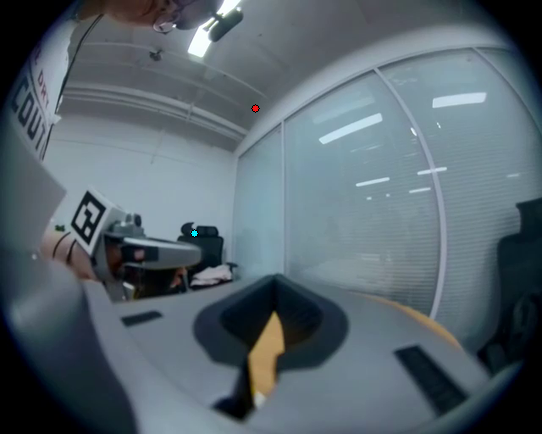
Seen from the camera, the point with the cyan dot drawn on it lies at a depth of 161 cm.
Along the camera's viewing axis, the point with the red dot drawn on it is 189 cm out.
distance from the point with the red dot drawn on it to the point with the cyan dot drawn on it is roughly 232 cm
